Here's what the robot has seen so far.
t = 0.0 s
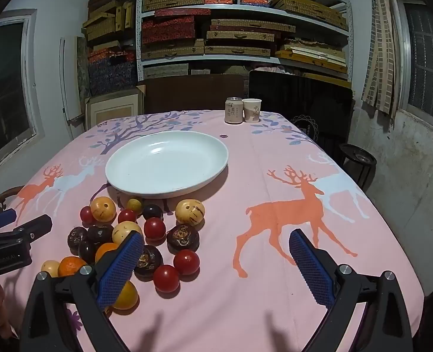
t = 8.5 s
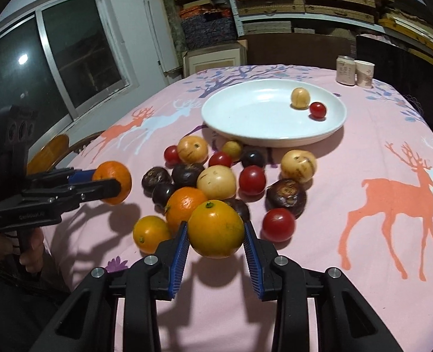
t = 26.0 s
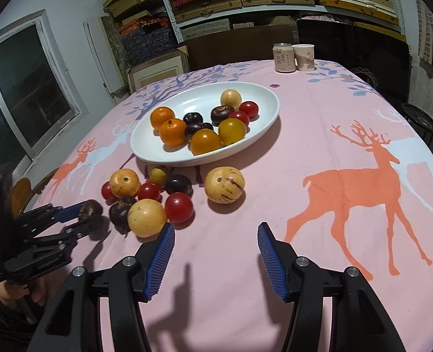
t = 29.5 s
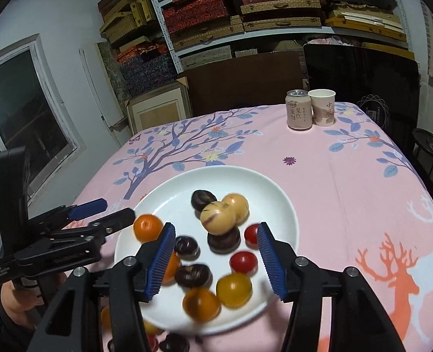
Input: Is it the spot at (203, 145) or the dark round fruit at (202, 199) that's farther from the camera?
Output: The spot at (203, 145).
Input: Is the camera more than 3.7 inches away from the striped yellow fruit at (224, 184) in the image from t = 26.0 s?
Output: Yes
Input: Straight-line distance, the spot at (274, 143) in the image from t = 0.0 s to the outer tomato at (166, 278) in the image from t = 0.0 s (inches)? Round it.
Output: That's roughly 17 inches.
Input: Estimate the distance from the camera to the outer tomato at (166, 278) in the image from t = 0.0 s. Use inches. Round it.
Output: 6 inches, roughly.
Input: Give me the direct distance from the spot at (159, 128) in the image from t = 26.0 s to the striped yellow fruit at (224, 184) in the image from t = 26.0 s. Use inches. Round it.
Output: Around 8 inches, point to point.
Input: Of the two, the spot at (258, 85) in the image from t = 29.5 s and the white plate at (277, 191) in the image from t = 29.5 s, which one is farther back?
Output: Looks like the spot at (258, 85) in the image from t = 29.5 s.
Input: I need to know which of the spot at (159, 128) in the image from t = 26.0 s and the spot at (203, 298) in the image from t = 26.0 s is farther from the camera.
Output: The spot at (159, 128) in the image from t = 26.0 s is further away.
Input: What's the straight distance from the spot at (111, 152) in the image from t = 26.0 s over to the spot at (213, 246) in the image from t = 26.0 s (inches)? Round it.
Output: Just about 12 inches.
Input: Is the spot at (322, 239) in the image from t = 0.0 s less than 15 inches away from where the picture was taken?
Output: Yes
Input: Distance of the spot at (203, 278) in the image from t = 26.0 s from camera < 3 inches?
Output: No
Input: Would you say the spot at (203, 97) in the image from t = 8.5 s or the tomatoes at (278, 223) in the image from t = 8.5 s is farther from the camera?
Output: Probably the spot at (203, 97) in the image from t = 8.5 s.
